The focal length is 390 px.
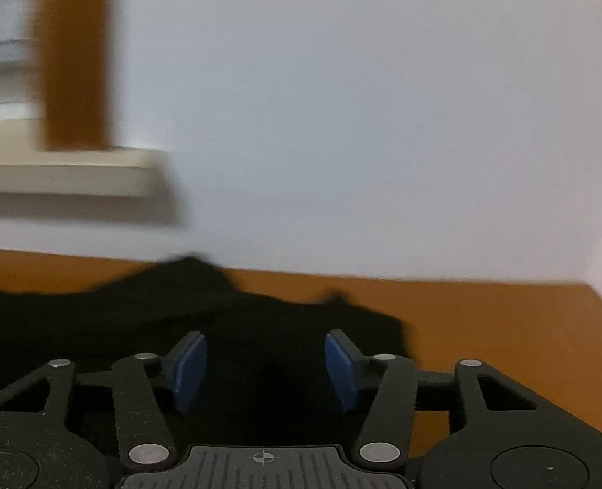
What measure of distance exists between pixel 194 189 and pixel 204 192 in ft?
0.034

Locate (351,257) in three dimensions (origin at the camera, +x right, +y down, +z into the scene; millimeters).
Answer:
(58, 15, 443)

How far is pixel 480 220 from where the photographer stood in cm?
44.5

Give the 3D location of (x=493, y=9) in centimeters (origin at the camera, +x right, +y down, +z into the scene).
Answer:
(21.0, -24.2, 31.6)

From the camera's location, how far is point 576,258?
520 millimetres

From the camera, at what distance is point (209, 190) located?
1.221ft

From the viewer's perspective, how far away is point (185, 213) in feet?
1.254

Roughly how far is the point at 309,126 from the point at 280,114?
30 millimetres

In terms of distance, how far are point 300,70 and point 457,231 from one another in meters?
0.265

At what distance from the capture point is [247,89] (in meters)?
0.324

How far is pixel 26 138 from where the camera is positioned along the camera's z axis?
0.309 meters

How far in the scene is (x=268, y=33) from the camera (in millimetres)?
301

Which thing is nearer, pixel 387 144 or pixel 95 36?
pixel 95 36

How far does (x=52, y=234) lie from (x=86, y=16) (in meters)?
0.246

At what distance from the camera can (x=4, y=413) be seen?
5.3 cm

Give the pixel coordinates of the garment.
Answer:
[151,305]

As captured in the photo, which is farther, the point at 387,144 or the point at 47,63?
the point at 387,144
